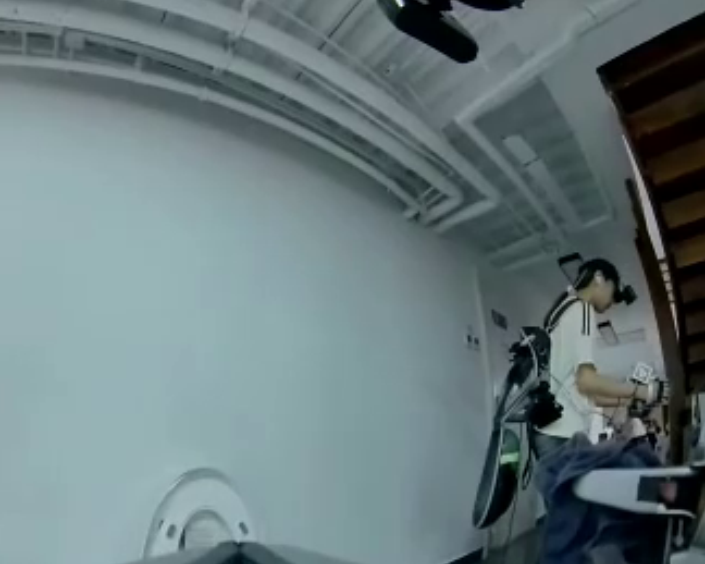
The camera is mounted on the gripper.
For this image, determine the depth of point (51, 264).
~0.760 m
Which is nearest the camera out of point (70, 547) and point (227, 425)?
point (70, 547)
Which sits in front relative to the camera, point (68, 488) or point (488, 321)?
point (68, 488)
Give me the range from the camera to point (168, 247).
~1.072 m
Need depth of point (127, 316) from the camera.
~0.869 m
Measure point (51, 264) to point (68, 488), straight line.
~0.711 m
